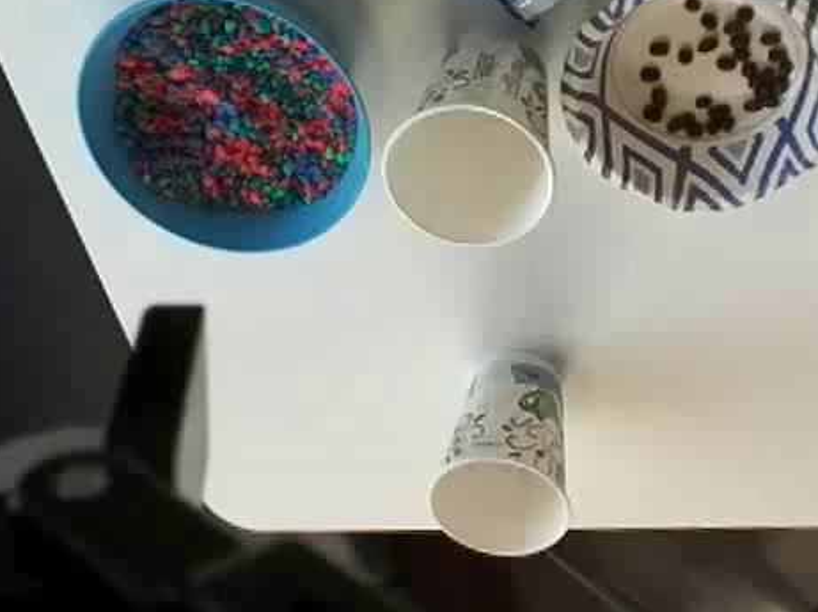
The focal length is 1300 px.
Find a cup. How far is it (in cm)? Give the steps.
Pixel: (499, 486)
Edges: (490, 362), (503, 554)
Size in pixels = √((503 - 490)² + (554 - 362)²) = 192 px
Actual size ≈ 12.5 cm
Depth = focal length × actual size / size in pixels = 1300 × 12.5 / 192 = 84.6 cm
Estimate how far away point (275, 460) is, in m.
1.002
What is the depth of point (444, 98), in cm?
65.1
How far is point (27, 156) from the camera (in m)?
1.264
